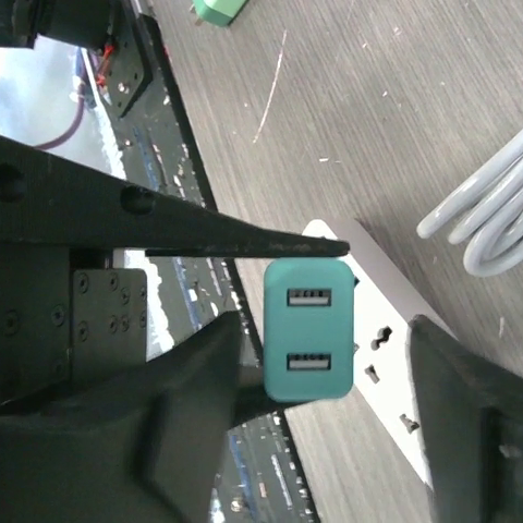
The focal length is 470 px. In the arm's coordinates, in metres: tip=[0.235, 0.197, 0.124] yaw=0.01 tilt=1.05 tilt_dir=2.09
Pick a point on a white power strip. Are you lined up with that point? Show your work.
White power strip: pixel (389, 302)
Spot straight below the gripper: (321, 324)
Gap right in the image ≈ -0.032 m, after correcting for the viewing angle (in raw pixels, the point is right of the landing spot)
Gap up in the image ≈ 0.000 m
Image right, in the arm's axes = (cos(yaw), sin(yaw)) = (cos(0.01), sin(0.01)) = (1.000, 0.010)
Image up, in the arm's axes = (-sin(yaw), cos(yaw)) = (-0.010, 1.000)
Move = gap right × image right + gap up × image up = -0.032 × (1.000, 0.010) + 0.000 × (-0.010, 1.000) = (-0.032, 0.000) m
Goal = tip + move = (0.235, 0.197) + (-0.032, 0.000) = (0.203, 0.197) m
Distance to move = √((-0.032)² + 0.000²) = 0.032 m
Lined up (within 0.02 m)? 0.032 ≥ 0.02, so no
